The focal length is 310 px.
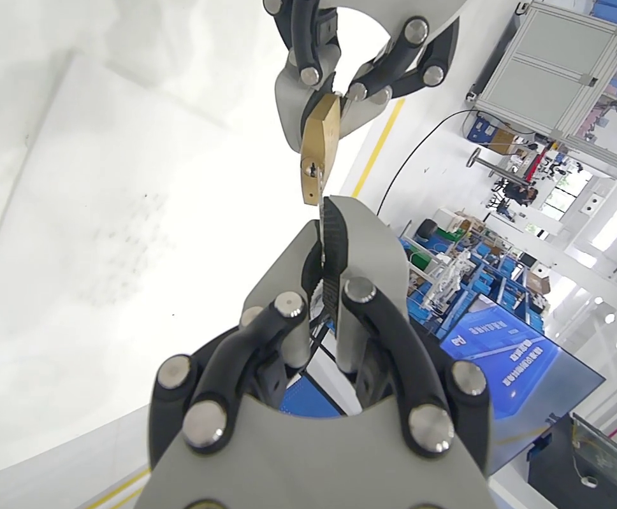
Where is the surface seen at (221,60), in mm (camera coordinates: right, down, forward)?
(-78, -178, 259)

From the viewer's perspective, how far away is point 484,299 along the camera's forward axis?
2019mm

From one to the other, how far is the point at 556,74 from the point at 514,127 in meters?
0.608

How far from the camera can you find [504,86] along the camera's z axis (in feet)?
8.366

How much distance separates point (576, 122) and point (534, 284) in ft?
12.817

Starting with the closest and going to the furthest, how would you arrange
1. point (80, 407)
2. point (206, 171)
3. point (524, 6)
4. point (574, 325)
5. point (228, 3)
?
point (228, 3) < point (206, 171) < point (80, 407) < point (524, 6) < point (574, 325)

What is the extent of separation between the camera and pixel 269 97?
32.0 cm

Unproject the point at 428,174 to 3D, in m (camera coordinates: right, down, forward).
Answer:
(1.336, -0.871, 3.227)

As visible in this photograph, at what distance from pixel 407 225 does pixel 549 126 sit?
1.747 m

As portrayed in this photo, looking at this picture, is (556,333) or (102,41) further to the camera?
(556,333)

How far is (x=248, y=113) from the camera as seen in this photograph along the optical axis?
316mm

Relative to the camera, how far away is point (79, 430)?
1.493ft

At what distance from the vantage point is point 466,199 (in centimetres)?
563.2

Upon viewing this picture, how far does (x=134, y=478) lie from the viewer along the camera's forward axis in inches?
93.33

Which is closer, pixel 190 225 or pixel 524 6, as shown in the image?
pixel 190 225

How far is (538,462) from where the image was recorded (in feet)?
10.666

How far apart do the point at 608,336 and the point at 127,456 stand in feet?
22.451
